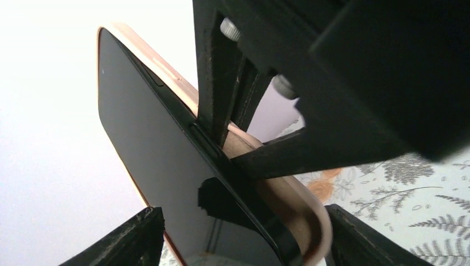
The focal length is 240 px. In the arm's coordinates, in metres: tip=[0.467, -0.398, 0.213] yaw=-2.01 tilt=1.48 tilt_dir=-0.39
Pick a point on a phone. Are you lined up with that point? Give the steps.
Phone: pixel (149, 138)
Going straight down, the gripper lands at: (240, 219)
Gap right in the picture ≈ -0.027 m
Gap up in the picture ≈ 0.032 m
Picture right, in the arm's axes = (cos(yaw), sin(yaw)) = (cos(-2.01), sin(-2.01)) = (-0.425, -0.905)
Picture up, in the arm's axes = (-sin(yaw), cos(yaw)) = (0.905, -0.425)
Move = gap right * picture right + gap up * picture up = -0.027 * (-0.425, -0.905) + 0.032 * (0.905, -0.425) = (0.040, 0.011) m
Goal = tip + move = (0.467, -0.398) + (0.040, 0.011) = (0.507, -0.387) m
Length of the move = sqrt(0.040^2 + 0.011^2) = 0.041 m
Lined up (within 0.02 m)? 0.041 >= 0.02, so no
